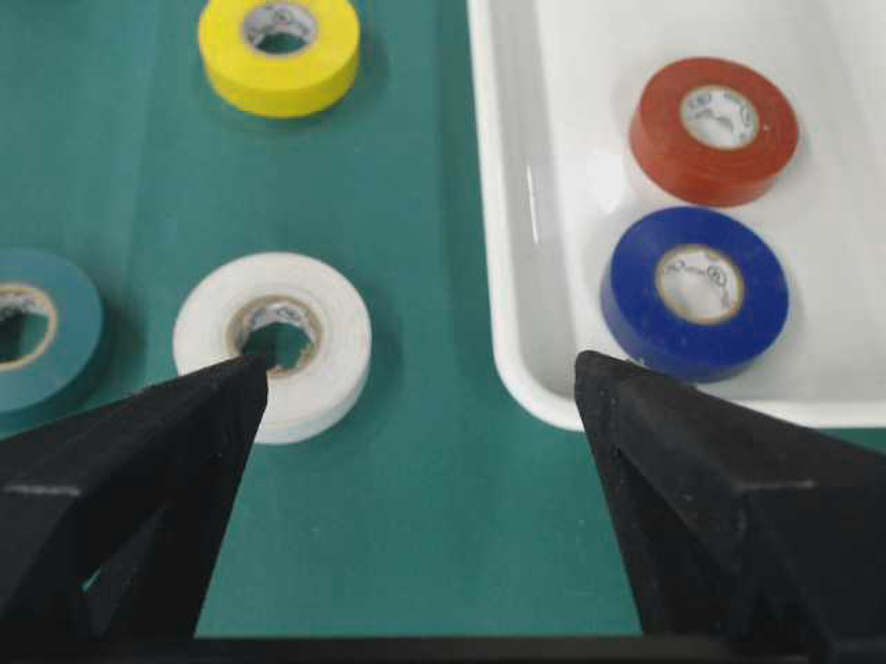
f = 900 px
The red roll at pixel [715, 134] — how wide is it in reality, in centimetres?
Roughly 7 cm
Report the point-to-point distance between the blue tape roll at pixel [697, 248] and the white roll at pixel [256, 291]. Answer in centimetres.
Roughly 18 cm
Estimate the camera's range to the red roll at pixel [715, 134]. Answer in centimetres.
Roughly 42 cm
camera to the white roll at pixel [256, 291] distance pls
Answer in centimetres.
Roughly 35 cm
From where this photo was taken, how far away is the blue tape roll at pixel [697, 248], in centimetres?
Roughly 37 cm
